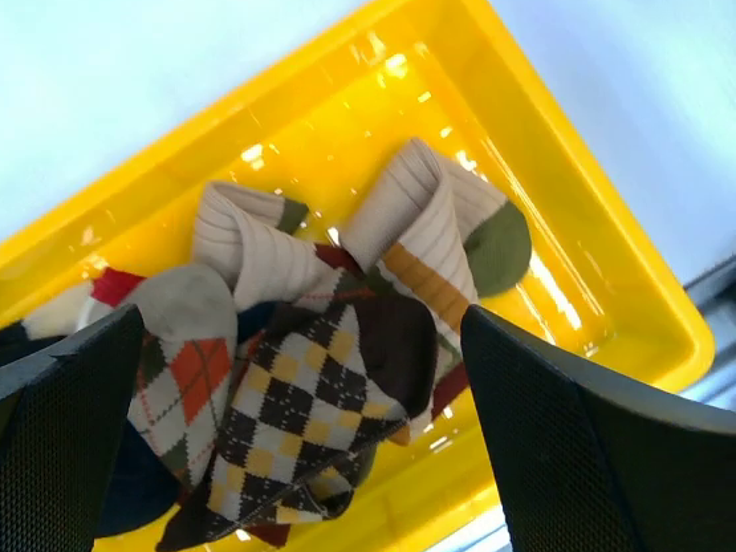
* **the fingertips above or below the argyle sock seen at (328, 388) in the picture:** above
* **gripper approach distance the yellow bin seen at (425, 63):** 21.3 cm
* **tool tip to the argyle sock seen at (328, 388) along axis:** 3.6 cm
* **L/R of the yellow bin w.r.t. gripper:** right
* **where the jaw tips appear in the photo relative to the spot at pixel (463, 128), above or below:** below
